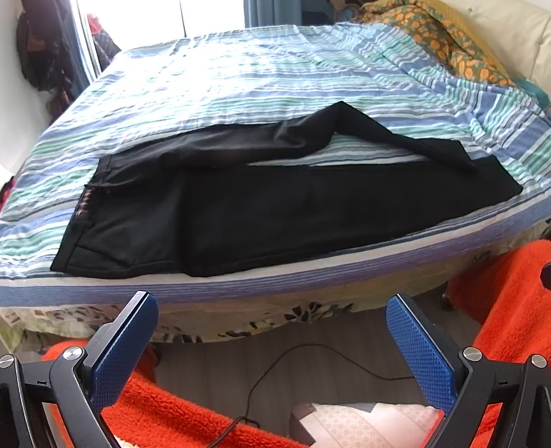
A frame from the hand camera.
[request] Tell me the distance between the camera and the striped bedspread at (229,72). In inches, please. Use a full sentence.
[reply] The striped bedspread at (229,72) sits 34.2 in from the camera.
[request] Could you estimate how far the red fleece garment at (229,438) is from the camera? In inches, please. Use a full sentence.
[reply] From the lens, the red fleece garment at (229,438) is about 8.2 in away.
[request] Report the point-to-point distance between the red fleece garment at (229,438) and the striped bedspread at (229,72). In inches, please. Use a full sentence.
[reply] The red fleece garment at (229,438) and the striped bedspread at (229,72) are 39.7 in apart.
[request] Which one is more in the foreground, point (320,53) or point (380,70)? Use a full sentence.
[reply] From the camera's viewpoint, the closer of point (320,53) and point (380,70) is point (380,70).
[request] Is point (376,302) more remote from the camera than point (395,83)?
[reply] no
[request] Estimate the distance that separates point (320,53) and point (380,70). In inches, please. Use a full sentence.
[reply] The distance separating point (320,53) and point (380,70) is roughly 11.6 in.
